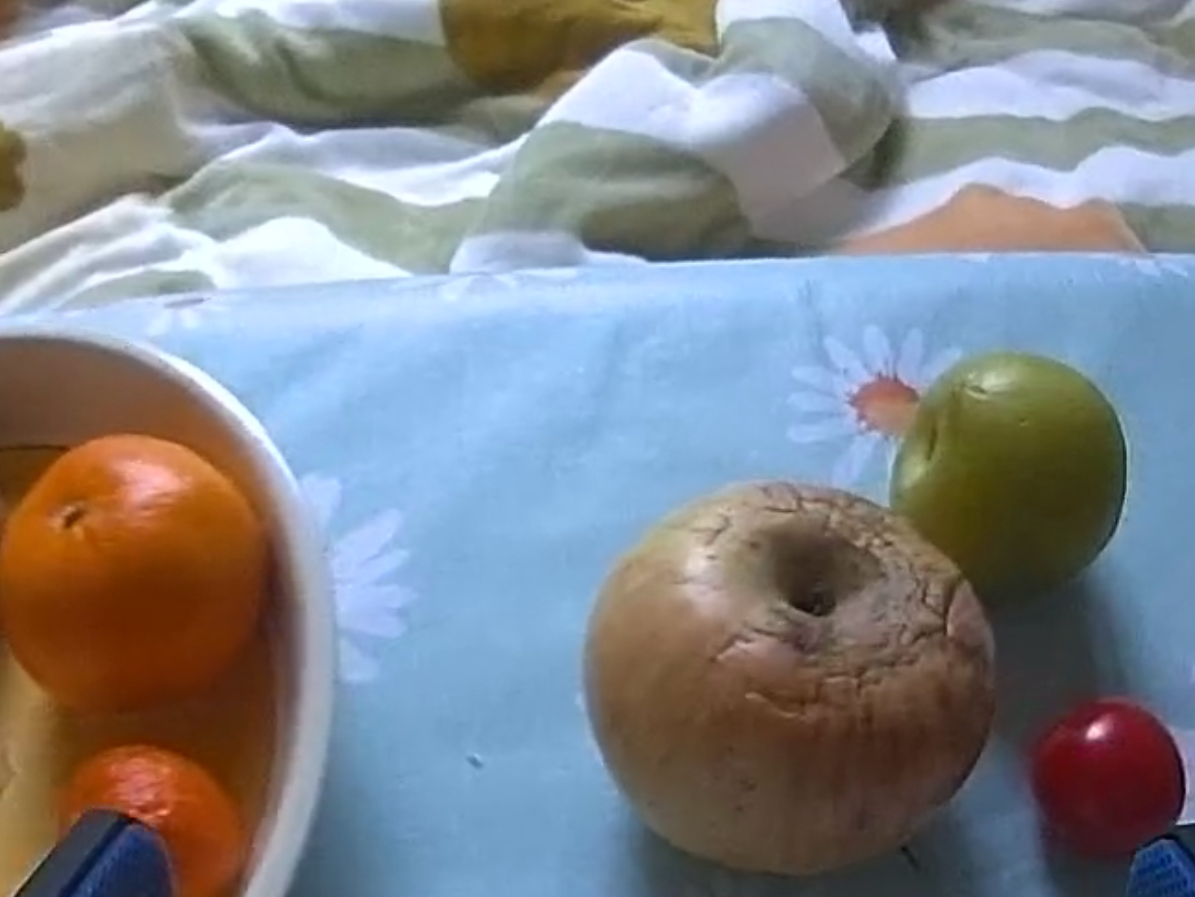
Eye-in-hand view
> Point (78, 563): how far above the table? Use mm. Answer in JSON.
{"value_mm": 53}
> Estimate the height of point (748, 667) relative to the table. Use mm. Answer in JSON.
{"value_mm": 62}
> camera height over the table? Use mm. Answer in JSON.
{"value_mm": 221}
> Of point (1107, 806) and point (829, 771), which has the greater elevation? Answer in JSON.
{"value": "point (829, 771)"}
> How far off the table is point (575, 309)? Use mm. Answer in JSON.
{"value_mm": 0}
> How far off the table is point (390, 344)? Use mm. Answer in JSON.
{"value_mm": 0}
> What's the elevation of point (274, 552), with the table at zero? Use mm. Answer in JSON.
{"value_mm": 32}
